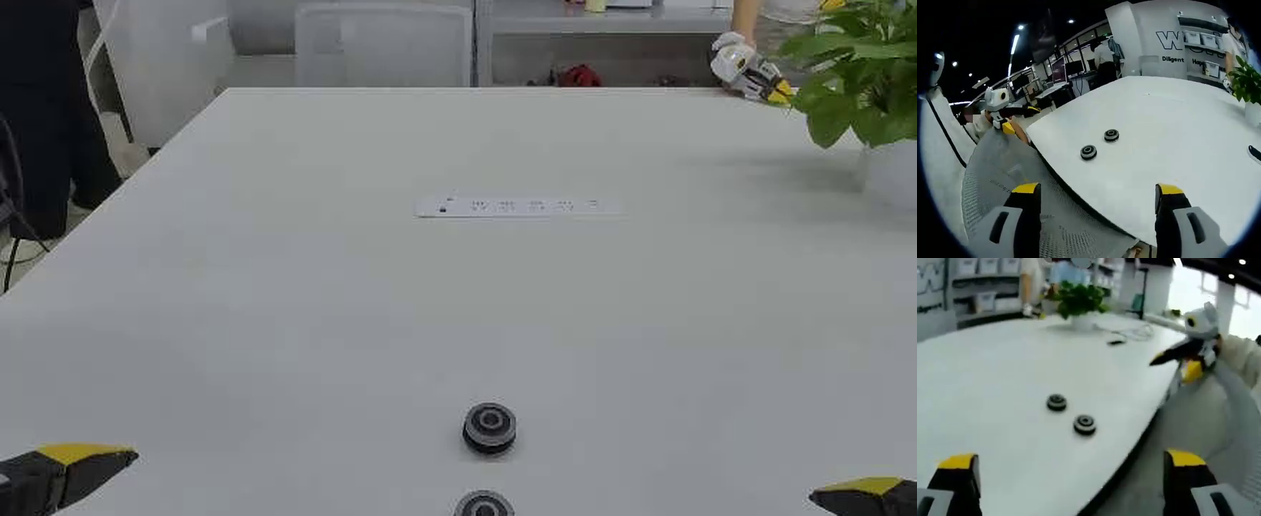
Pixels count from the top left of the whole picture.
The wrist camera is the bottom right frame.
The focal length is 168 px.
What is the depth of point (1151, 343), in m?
0.911
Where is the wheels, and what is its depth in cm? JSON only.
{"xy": [1056, 403], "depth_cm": 34.6}
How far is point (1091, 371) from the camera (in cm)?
52.3
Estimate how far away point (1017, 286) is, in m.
2.642
